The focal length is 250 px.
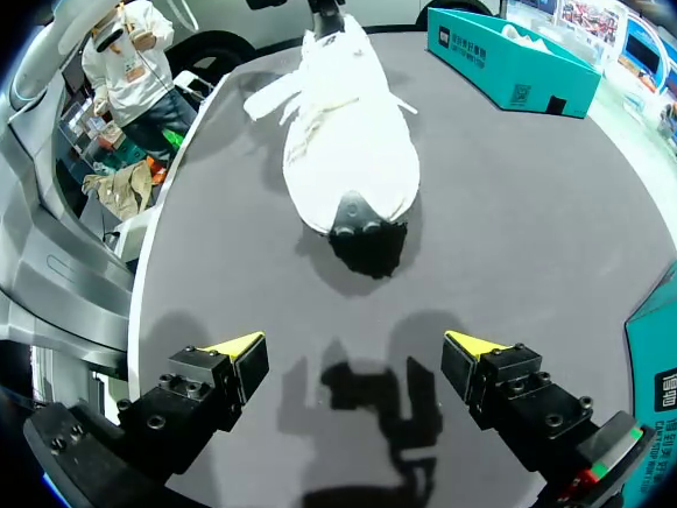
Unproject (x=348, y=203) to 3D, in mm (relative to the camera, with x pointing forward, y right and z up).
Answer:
(142, 6, 30)

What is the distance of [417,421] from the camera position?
160 millimetres

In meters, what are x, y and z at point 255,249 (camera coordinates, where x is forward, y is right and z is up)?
(0.264, -0.092, 0.004)

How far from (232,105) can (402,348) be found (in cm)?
60.2

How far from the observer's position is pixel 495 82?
0.294 metres

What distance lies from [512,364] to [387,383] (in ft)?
0.456

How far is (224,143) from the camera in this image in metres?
0.387

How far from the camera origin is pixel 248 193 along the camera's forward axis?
30.8 cm

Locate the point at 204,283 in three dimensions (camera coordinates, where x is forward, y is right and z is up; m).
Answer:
(0.257, -0.157, -0.035)

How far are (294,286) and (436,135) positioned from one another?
274 millimetres

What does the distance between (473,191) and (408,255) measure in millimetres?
117

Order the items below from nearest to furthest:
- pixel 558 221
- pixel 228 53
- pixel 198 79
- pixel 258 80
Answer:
pixel 558 221
pixel 258 80
pixel 198 79
pixel 228 53

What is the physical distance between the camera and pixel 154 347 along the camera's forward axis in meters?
0.232

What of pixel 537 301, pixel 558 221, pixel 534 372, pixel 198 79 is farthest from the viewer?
pixel 198 79

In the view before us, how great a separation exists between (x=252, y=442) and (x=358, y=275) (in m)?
0.195

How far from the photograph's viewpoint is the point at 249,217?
0.943ft

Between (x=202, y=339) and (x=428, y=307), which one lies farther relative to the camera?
(x=202, y=339)

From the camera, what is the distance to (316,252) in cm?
24.9

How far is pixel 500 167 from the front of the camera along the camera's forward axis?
0.258 m

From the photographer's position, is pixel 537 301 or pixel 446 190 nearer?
pixel 537 301

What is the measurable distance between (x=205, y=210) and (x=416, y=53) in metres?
0.638

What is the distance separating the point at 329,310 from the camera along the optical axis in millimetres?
219
